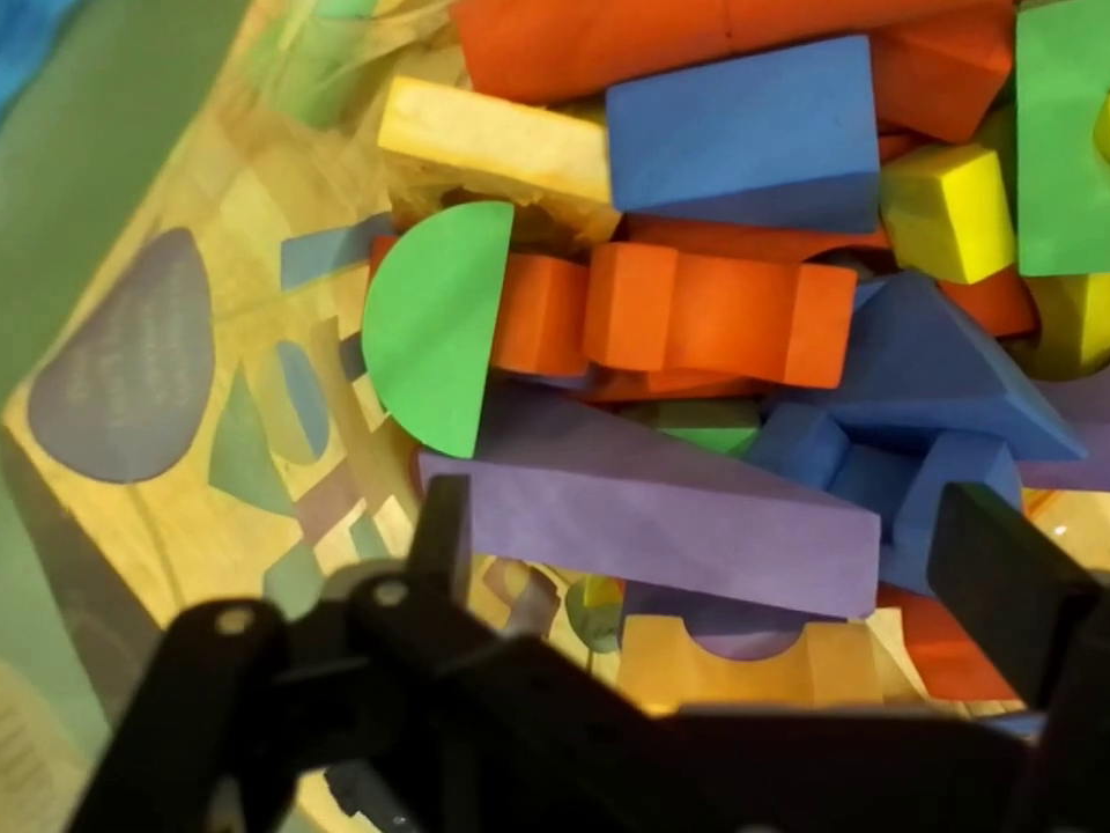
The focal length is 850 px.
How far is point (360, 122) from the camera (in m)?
0.365
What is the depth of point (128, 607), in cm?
18.4
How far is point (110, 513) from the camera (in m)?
0.183
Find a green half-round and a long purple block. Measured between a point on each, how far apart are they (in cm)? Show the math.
Green half-round: at (441, 329), depth ~ 26.0 cm
Long purple block: at (666, 537), depth ~ 27.1 cm
Gap in the image plane ~ 9.6 cm
Depth gap = 27.1 - 26.0 = 1.1 cm
Straight-line distance = sqrt(gap in the image plane**2 + depth gap**2) = sqrt(9.6**2 + 1.1**2) = 9.7 cm
